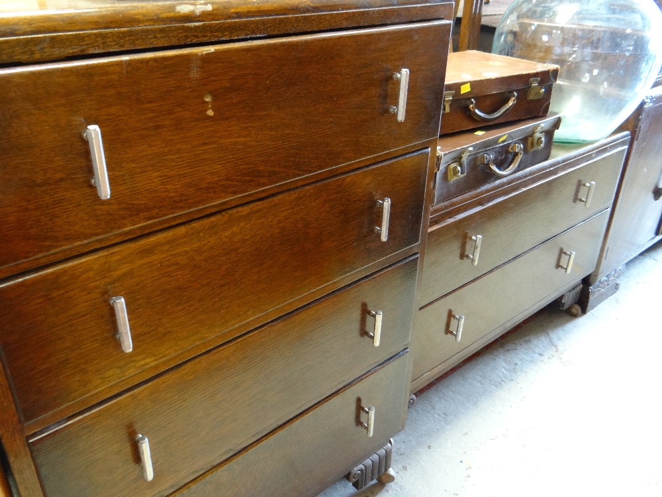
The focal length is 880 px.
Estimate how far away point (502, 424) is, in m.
2.078
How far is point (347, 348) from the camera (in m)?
1.592
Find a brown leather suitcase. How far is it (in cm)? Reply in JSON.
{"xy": [490, 154], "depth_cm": 181.4}
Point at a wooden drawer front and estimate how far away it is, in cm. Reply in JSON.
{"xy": [514, 224], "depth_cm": 195.6}
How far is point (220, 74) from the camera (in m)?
1.248
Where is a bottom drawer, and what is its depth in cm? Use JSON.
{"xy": [503, 294], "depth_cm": 206.8}
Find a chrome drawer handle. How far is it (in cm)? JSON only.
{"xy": [98, 161], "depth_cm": 118.0}
